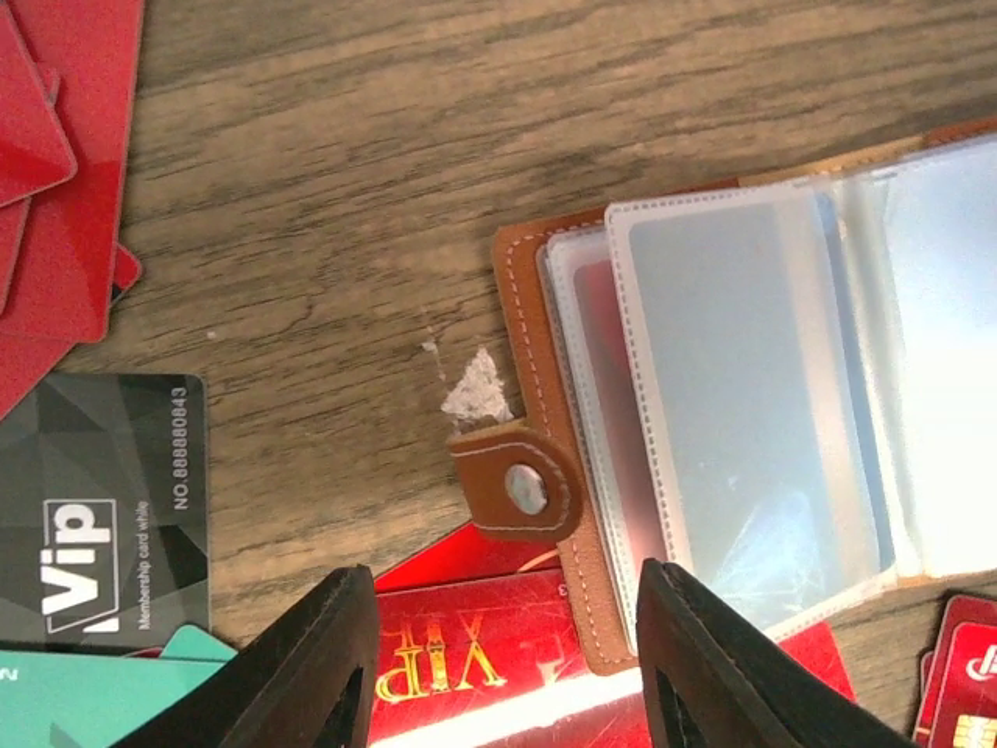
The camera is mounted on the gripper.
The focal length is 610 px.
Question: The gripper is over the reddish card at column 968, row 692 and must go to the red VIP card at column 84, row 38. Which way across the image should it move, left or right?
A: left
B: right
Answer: A

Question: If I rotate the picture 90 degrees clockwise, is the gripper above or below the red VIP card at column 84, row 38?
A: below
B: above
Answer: A

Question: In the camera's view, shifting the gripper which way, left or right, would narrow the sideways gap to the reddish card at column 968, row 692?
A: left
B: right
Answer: B

